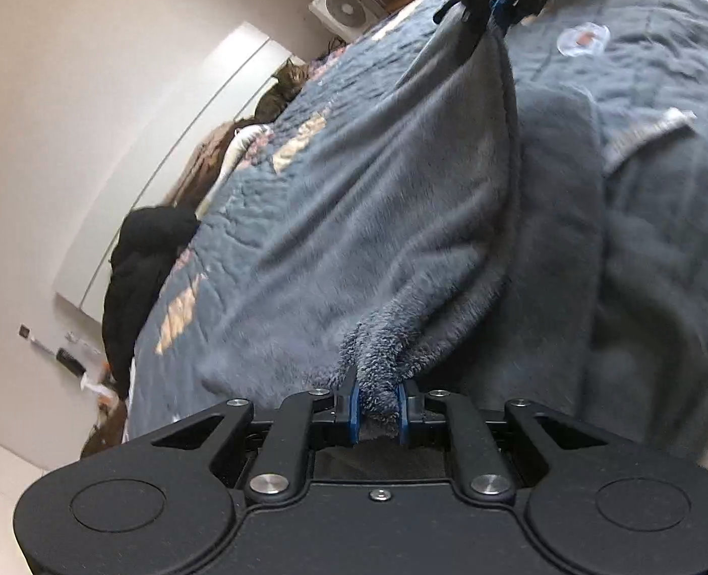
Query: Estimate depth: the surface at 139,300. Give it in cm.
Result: 129
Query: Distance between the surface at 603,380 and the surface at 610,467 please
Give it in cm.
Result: 9
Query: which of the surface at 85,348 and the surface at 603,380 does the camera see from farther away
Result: surface at 85,348
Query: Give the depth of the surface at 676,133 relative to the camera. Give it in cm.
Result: 14
